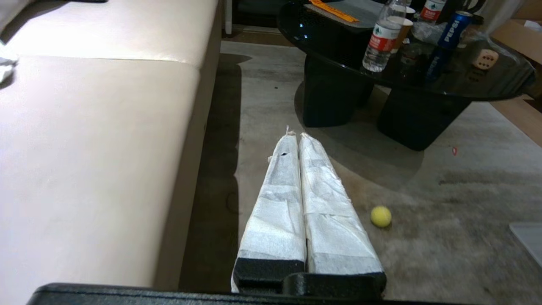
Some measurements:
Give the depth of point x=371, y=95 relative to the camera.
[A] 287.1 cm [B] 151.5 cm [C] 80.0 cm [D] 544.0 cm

B

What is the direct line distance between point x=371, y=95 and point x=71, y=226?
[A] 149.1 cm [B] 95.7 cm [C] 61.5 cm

A

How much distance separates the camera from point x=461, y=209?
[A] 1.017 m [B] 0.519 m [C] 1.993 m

A

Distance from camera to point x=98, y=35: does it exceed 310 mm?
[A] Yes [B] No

A

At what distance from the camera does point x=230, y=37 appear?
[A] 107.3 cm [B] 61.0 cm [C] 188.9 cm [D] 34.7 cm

C

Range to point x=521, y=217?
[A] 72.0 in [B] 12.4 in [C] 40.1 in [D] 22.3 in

C

